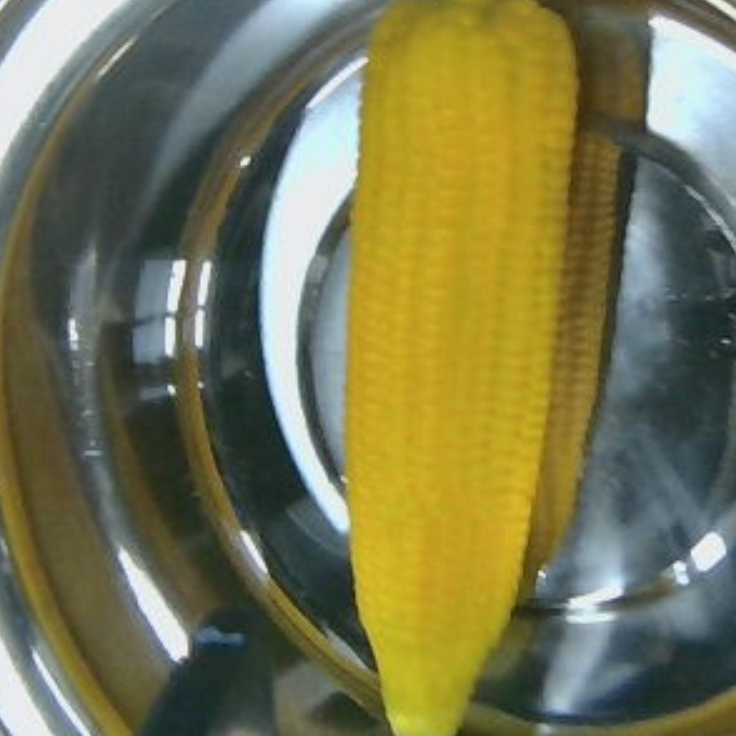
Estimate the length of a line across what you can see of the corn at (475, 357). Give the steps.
Physical span ≈ 4.8 cm
Endpoints: (348, 347), (555, 364)
Apparent span = √((555 - 348)² + (364 - 347)²) = 208 px
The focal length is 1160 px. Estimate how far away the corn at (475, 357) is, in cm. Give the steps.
Distance from the camera = focal length · physical span / apparent span = 1160 · 4.8 / 208 = 26.8 cm
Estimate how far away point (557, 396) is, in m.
0.285
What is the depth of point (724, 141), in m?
0.275
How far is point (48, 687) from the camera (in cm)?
24.4
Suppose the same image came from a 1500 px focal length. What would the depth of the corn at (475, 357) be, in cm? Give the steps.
Distance from the camera = focal length · physical span / apparent span = 1500 · 4.8 / 208 = 34.6 cm
